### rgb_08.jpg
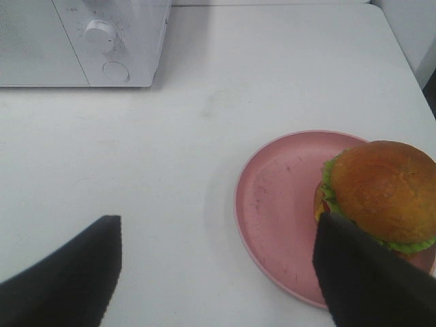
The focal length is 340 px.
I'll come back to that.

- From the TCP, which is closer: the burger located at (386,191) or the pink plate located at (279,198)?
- The burger.
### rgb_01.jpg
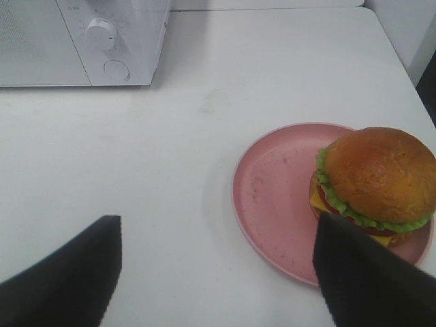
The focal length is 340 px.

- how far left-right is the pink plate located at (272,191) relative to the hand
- 7.0 centimeters right.
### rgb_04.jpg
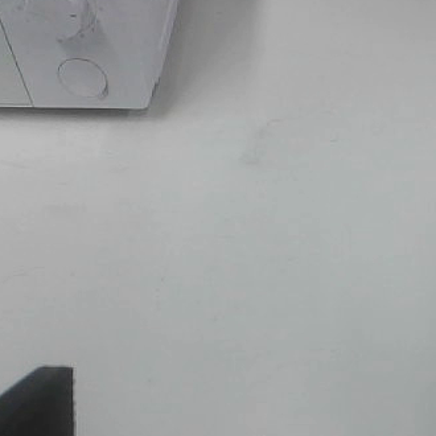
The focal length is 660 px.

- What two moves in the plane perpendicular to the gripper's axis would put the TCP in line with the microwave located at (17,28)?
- 16.9 centimeters left, then 4.4 centimeters up.
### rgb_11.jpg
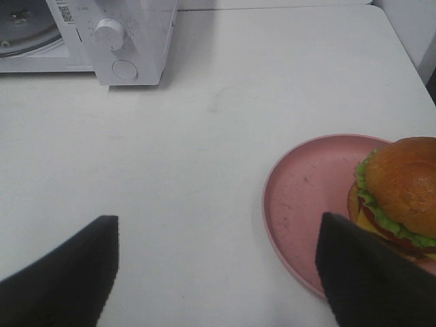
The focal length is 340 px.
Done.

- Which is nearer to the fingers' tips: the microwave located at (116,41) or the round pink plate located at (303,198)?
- The round pink plate.
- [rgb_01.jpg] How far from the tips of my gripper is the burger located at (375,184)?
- 24.0 centimeters.
